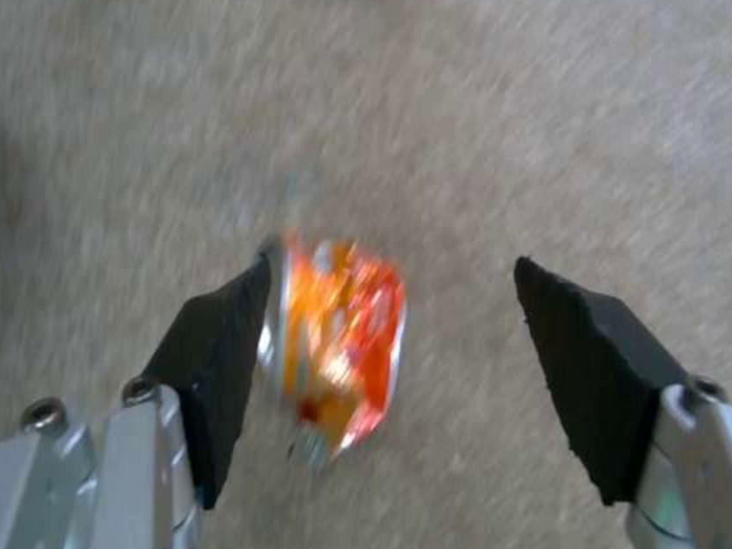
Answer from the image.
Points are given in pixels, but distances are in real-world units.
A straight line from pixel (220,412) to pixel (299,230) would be 195 mm long.
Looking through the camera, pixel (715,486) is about 69 mm away.
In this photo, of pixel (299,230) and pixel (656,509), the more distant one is pixel (299,230).
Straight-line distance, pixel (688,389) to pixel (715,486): 15 mm.
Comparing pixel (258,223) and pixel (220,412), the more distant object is pixel (258,223).
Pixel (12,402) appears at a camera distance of 233 mm.
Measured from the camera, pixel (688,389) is 81 mm away.
